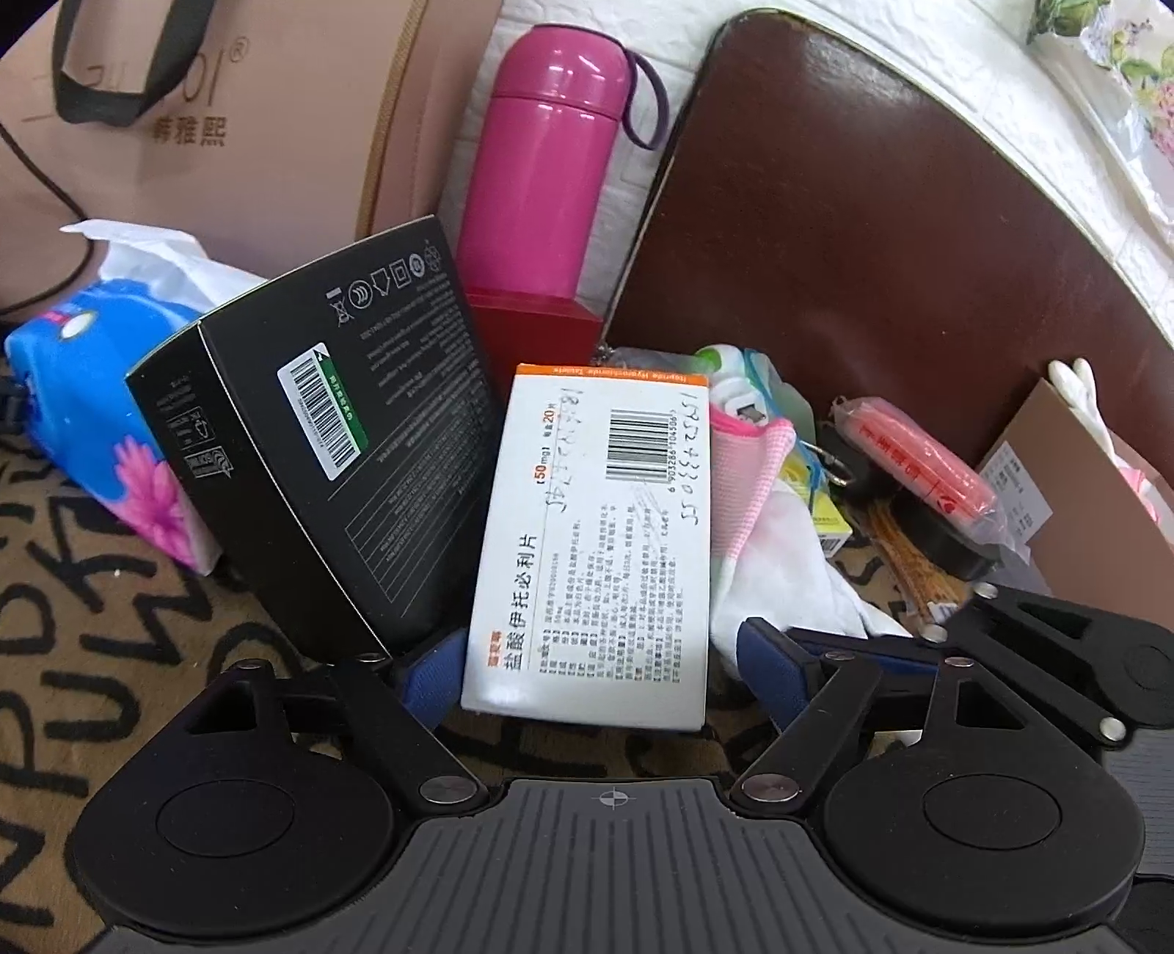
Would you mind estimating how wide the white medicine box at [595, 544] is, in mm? Around 66 mm, I'd say.
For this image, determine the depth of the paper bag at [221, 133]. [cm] Maybe 14 cm.
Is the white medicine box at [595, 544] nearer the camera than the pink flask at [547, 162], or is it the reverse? The closer one is the white medicine box.
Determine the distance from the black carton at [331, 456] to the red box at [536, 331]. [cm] About 13 cm.
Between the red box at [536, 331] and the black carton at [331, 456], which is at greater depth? The farther one is the red box.
